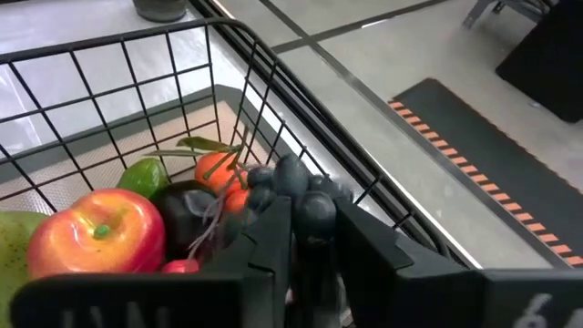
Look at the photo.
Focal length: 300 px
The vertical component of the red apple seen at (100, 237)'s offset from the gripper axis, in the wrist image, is three centimetres down.
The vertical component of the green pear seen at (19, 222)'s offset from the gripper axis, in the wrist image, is three centimetres down.
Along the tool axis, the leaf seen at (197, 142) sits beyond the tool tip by fourteen centimetres.
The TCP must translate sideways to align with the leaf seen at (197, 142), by nine centimetres to the left.
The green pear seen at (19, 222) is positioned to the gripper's left.
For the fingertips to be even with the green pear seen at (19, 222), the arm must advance four centimetres.
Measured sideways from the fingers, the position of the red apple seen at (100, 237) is eleven centimetres to the left.
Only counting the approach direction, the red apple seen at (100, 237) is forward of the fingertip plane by three centimetres.
